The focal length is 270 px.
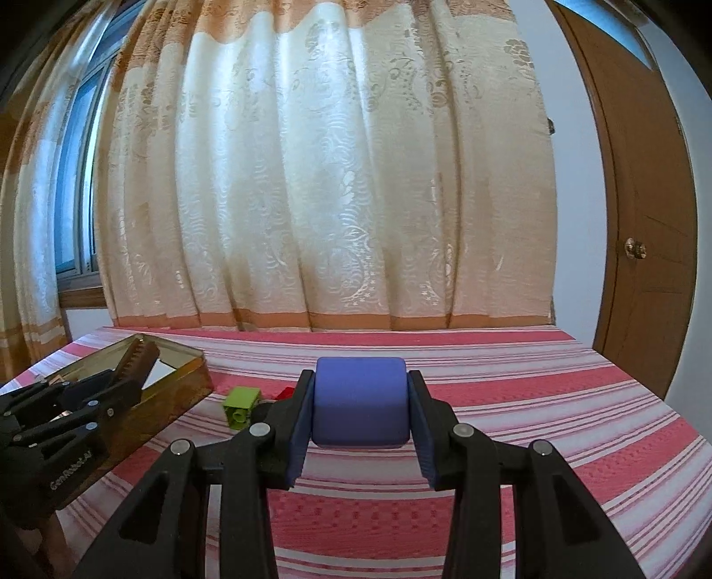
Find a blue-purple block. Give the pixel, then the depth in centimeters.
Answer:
(359, 408), 10.5 centimeters

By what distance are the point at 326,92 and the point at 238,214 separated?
0.922ft

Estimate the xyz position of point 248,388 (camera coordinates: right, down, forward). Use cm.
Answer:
(-12.0, 8.7, 26.9)

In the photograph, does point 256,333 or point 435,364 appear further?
point 256,333

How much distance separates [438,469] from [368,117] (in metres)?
0.517

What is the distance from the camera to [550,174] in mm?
383

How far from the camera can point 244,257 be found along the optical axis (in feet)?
1.585

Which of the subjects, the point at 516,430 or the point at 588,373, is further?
the point at 588,373

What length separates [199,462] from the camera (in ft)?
0.204

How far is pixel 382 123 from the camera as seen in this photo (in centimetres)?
41.3

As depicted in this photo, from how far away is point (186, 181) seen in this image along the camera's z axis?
407 millimetres

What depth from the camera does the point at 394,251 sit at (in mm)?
482

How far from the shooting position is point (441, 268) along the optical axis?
47.3cm

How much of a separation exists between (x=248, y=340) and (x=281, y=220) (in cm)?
22.4

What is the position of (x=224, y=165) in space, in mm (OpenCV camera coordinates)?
(-274, -288, 452)

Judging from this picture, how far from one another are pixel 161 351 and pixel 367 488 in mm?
365

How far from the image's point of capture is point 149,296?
501 mm

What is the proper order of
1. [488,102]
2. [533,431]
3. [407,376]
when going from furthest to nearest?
1. [488,102]
2. [533,431]
3. [407,376]
